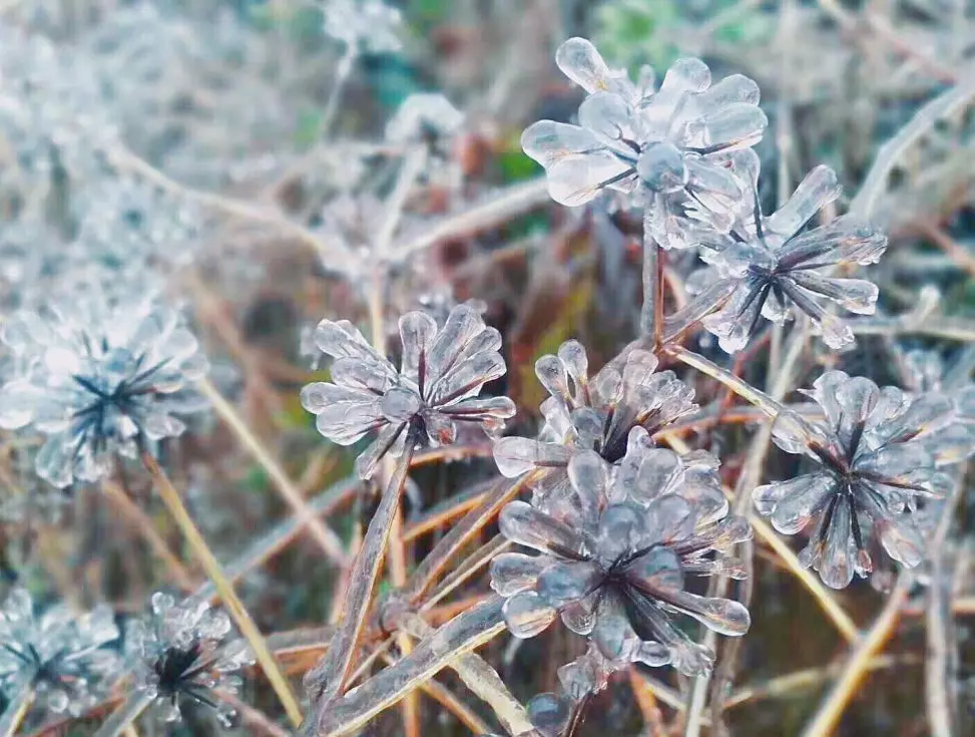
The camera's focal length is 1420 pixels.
How far does the thin brown twig at (277, 474) extend at its longest?
=> 4.2 centimetres
Taking depth into account, what's the distance between the thin brown twig at (277, 474) and the small ice bead at (714, 613)?
=> 10.9 centimetres
To pick up the thin brown twig at (277, 474), how wide is it across?
=> 0.3 centimetres
